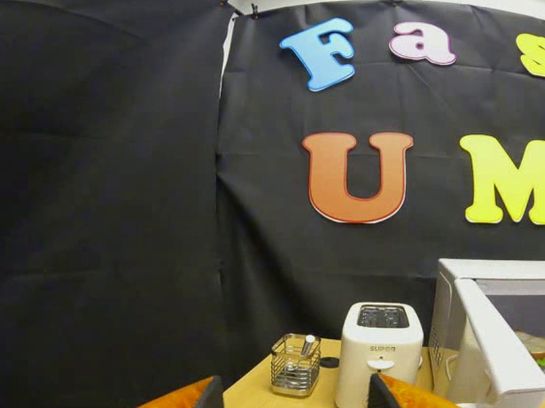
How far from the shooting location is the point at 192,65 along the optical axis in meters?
0.915

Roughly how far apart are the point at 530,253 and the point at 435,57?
787mm

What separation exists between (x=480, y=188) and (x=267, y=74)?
2.678 feet

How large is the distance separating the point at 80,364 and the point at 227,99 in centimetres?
101.2

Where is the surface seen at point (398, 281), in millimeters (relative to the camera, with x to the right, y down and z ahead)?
(342, 236, 768)

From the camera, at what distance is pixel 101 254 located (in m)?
0.677

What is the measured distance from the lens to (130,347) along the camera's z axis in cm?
67.5

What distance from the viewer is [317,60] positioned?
0.989m

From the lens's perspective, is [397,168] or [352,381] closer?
[352,381]

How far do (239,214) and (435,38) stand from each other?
0.997 meters

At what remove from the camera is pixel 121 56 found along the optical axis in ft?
2.422

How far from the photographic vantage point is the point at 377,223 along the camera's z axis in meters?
0.822

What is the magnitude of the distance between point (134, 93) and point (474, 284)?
0.931 metres

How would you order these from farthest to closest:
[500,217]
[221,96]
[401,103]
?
[221,96], [401,103], [500,217]

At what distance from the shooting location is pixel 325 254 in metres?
0.844

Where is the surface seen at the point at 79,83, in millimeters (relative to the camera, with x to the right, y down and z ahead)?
(-517, -385, 655)

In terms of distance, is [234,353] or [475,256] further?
[234,353]

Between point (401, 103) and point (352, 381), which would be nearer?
point (352, 381)

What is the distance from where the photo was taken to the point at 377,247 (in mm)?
808

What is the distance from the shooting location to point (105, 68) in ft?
2.309

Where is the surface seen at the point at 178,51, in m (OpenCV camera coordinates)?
(-0.317, -0.578, 0.877)

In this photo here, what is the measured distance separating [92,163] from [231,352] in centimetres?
76.1

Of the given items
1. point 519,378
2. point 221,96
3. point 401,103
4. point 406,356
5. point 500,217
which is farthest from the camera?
point 221,96
